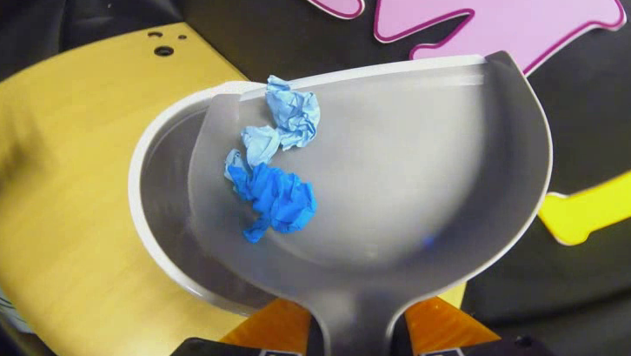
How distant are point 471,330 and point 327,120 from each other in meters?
0.152

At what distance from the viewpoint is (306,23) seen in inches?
15.05

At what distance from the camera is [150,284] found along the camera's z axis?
30.4 centimetres

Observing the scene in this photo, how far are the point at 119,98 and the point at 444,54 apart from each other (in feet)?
1.951

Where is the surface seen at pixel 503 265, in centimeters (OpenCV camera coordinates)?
(35.8, 20.3, 43.0)

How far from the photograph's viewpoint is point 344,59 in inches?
15.20

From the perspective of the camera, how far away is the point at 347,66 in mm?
391

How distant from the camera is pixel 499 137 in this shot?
0.130 m

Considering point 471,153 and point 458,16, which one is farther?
point 458,16

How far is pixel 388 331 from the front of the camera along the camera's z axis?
0.093m

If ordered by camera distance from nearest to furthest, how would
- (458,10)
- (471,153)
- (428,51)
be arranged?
(471,153), (458,10), (428,51)

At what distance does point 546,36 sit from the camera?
0.189m

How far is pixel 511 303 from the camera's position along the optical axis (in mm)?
485

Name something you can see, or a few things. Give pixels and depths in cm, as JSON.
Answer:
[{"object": "translucent grey dustpan", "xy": [401, 171], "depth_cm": 15.3}]

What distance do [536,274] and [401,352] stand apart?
1.766ft

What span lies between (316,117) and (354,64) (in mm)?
260

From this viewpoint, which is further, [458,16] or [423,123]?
[458,16]

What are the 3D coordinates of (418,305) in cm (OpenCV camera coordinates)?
(4.3, 6.5, 10.4)
